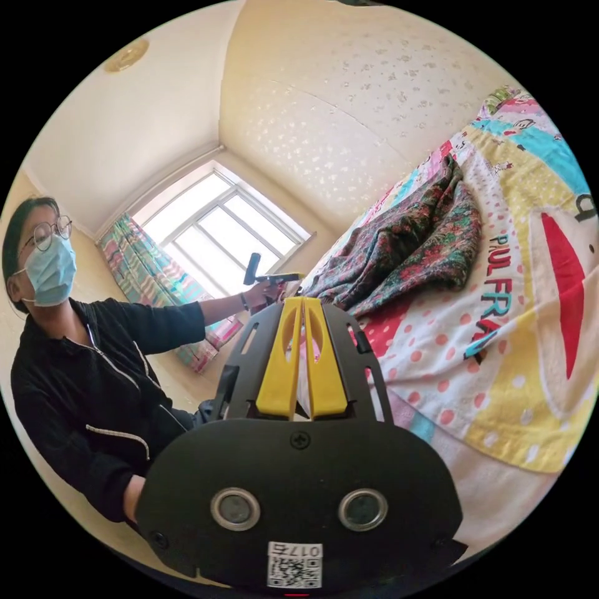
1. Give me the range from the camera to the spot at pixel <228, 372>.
Approximately 7 centimeters.
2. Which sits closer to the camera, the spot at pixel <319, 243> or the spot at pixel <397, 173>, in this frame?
The spot at pixel <397, 173>.
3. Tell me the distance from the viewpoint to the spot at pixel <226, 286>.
Approximately 210 centimeters.
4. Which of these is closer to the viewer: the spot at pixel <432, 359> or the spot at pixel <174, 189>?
The spot at pixel <432, 359>.
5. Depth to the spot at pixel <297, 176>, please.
Approximately 197 centimeters.
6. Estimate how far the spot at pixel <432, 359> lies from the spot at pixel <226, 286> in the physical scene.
Approximately 225 centimeters.
